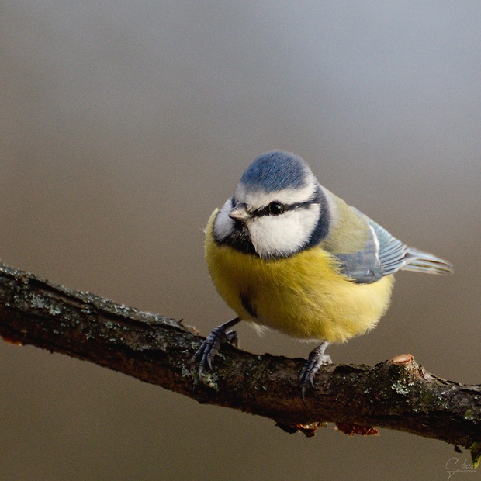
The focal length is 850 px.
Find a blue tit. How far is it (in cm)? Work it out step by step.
Location: (300, 260)
Edge pixels: (209, 223), (451, 271)
Apparent size = √((451 - 209)² + (271 - 223)²) = 247 px
True size ≈ 7.4 cm
Distance = focal length × true size / apparent size = 850 × 7.4 / 247 = 25.5 cm
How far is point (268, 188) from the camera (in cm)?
24.1
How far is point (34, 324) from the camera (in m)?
0.25
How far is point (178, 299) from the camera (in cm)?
35.8
